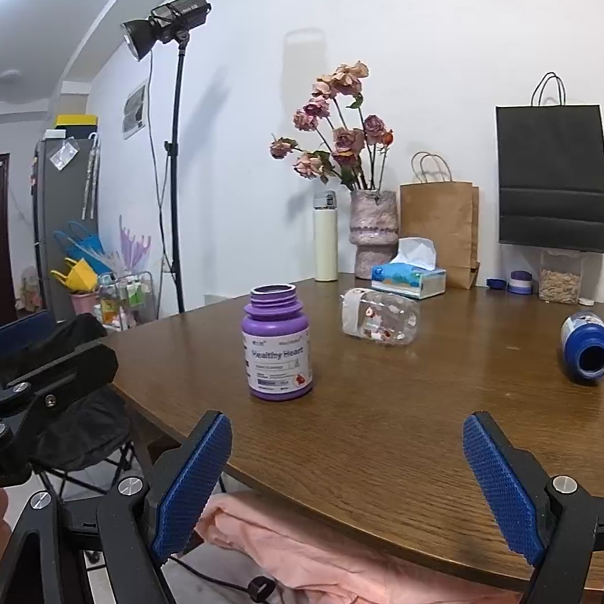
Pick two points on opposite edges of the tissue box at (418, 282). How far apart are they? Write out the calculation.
Physical span ≈ 16.2 cm
Endpoints: (371, 275), (445, 286)
Apparent span = √((445 − 371)² + (286 − 275)²) = 75 px
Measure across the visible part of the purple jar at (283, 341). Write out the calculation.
Physical span ≈ 5.8 cm
Endpoints: (243, 344), (308, 340)
Apparent span = √((308 − 243)² + (344 − 340)²) = 65 px
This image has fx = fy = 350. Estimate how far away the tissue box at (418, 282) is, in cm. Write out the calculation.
Depth = focal length × physical span ÷ apparent span = 350 × 16.2 ÷ 75 = 75.6 cm
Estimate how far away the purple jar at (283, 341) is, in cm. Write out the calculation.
Depth = focal length × physical span ÷ apparent span = 350 × 5.8 ÷ 65 = 31.2 cm
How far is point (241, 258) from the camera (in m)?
1.354
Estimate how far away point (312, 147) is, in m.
1.049
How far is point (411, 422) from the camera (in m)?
0.276
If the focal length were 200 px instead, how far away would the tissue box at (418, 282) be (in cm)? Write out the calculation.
Depth = focal length × physical span ÷ apparent span = 200 × 16.2 ÷ 75 = 43.2 cm
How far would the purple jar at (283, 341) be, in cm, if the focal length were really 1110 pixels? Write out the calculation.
Depth = focal length × physical span ÷ apparent span = 1110 × 5.8 ÷ 65 = 99.0 cm
